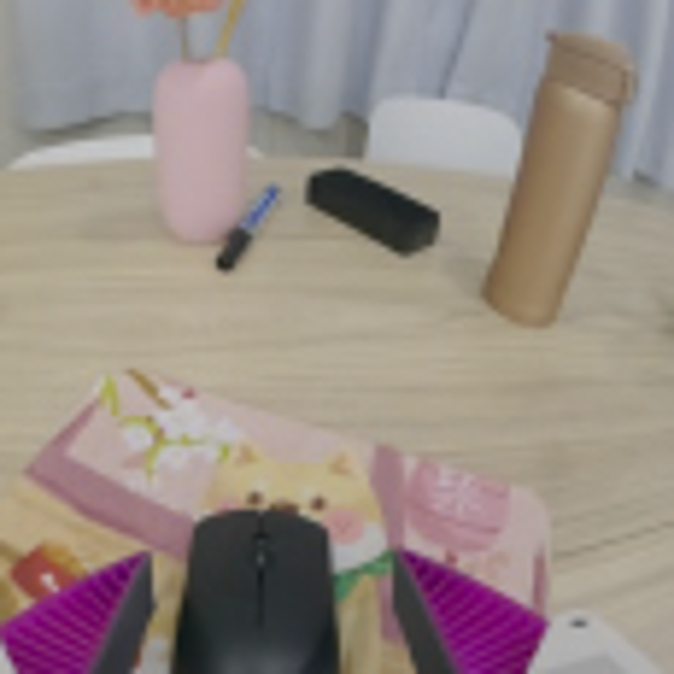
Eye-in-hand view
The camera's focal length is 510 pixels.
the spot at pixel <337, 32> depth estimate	0.766 m.
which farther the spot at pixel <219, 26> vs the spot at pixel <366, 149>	The spot at pixel <366, 149>.
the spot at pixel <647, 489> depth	0.267 m.
